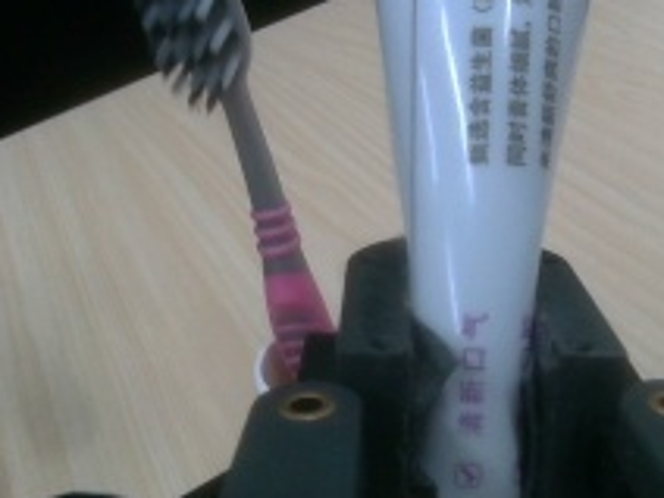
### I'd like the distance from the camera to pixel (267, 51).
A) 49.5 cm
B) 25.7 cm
A

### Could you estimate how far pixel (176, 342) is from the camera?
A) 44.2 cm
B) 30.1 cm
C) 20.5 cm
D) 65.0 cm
B

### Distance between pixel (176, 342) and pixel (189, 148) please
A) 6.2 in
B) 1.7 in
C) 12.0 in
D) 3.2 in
A

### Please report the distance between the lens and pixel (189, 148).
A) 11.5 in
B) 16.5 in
B

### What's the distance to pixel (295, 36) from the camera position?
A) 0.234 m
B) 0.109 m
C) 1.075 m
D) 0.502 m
D

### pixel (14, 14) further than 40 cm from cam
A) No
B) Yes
B

